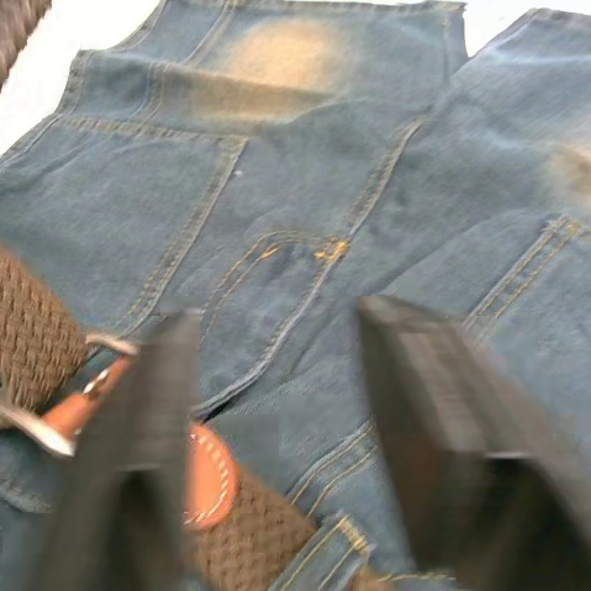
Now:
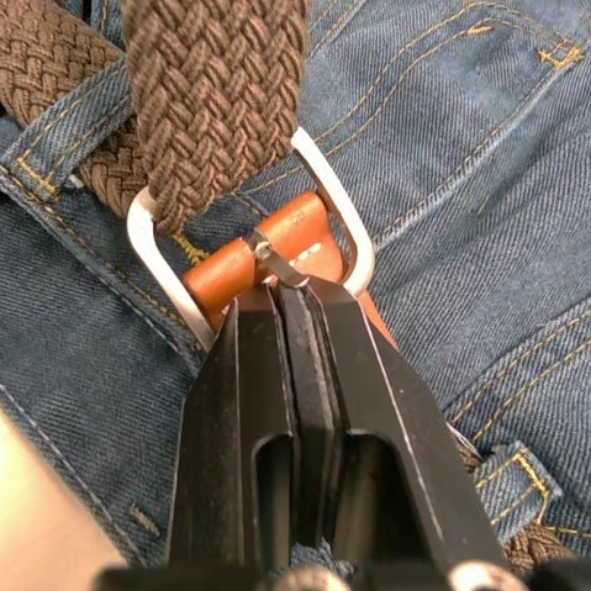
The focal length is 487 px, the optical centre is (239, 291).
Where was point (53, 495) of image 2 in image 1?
out of view
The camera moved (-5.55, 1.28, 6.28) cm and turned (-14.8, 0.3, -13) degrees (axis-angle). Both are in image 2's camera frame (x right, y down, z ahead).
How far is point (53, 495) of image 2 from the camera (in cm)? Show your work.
Match in image 1: out of view, so can't triangulate
Depth ≈ 10.7 cm
